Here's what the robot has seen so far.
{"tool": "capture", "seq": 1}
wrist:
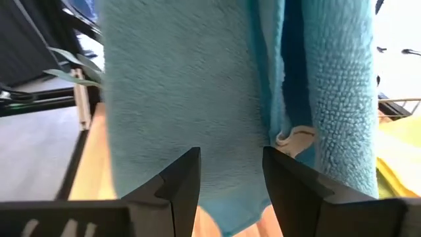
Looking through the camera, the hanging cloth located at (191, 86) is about 11.9 cm away.
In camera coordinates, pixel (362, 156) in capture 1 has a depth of 9.0 cm.
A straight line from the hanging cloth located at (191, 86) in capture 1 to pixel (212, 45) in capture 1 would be 2.5 cm long.
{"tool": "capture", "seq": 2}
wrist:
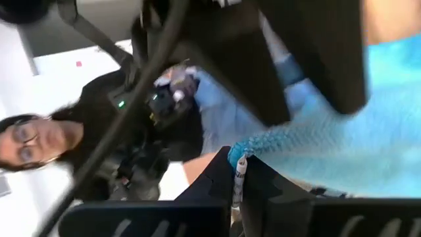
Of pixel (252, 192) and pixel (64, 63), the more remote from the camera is pixel (64, 63).
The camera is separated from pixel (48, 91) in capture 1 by 58.7 cm.
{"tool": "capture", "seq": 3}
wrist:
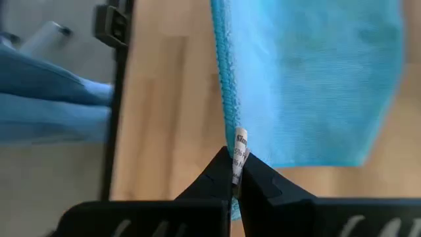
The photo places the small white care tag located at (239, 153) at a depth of 8.9 cm.
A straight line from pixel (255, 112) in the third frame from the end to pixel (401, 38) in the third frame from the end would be 395.2 cm long.
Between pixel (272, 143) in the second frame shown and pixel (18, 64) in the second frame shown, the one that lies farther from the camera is pixel (18, 64) in the second frame shown.
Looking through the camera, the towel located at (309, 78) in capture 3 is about 26.6 cm away.
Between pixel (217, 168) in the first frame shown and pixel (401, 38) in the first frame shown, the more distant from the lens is pixel (401, 38) in the first frame shown.
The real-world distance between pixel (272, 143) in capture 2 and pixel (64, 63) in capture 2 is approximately 400.1 cm.
